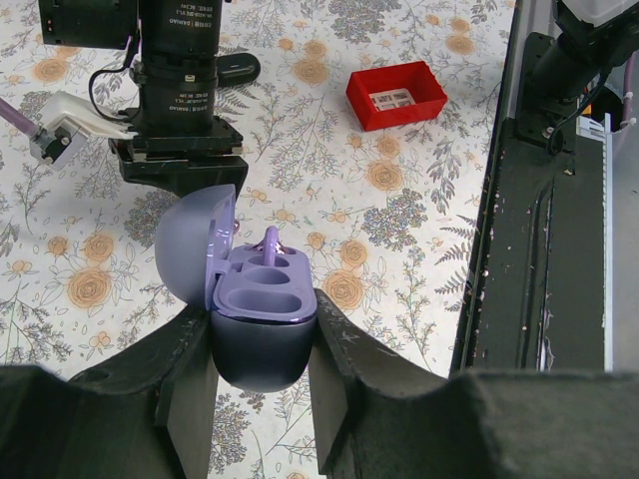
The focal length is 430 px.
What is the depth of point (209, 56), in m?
0.308
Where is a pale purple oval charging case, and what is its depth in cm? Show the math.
Location: (257, 296)
Endpoints: (188, 195), (300, 374)
Apparent size = sqrt((300 - 188)^2 + (374 - 195)^2) = 211 px
Real size: about 5.9 cm
Depth = focal length * real size / apparent size = 430 * 5.9 / 211 = 12.0 cm
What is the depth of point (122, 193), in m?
0.442
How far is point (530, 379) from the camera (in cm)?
3.4
